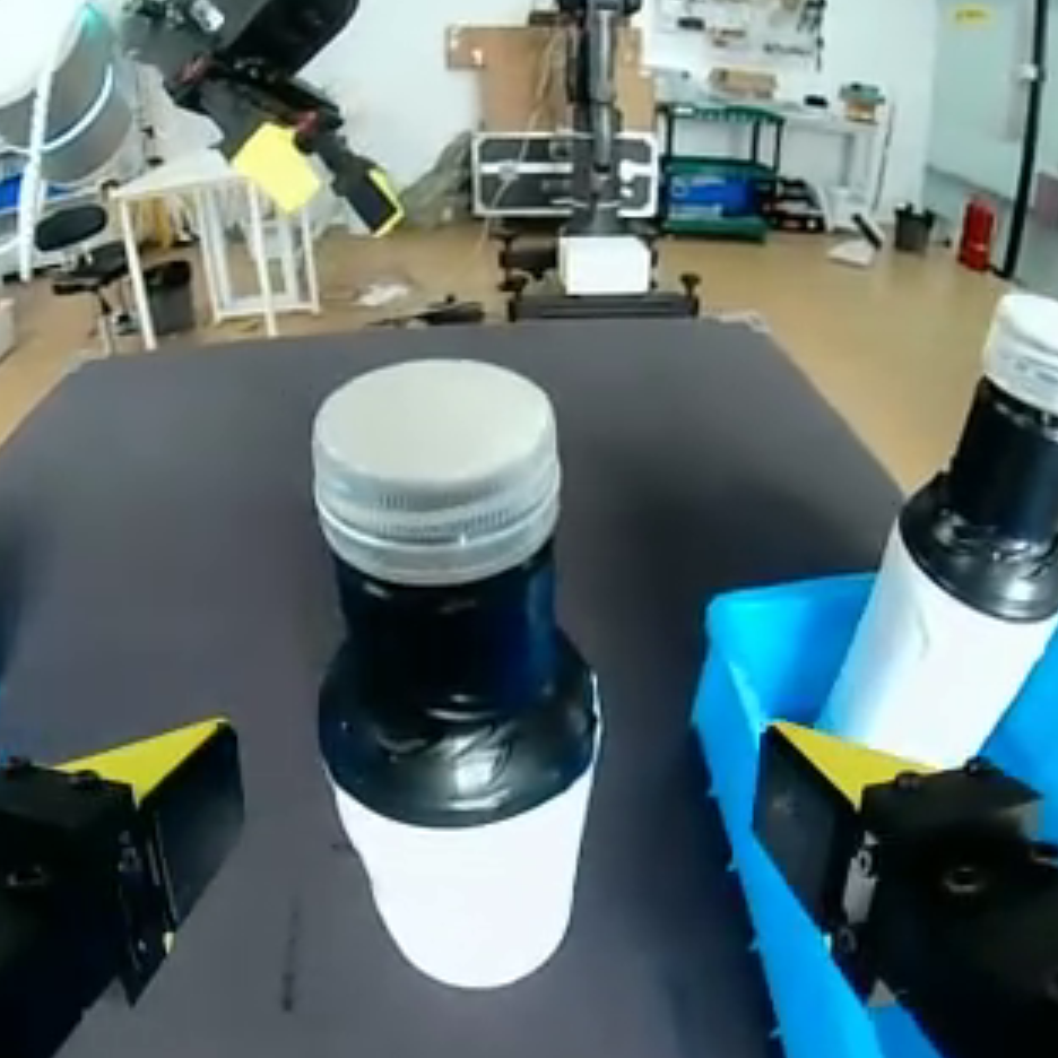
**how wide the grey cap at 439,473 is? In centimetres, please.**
3.7 centimetres

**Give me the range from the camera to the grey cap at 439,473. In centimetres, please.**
10.1 centimetres

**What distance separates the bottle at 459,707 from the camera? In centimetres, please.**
12.5 centimetres

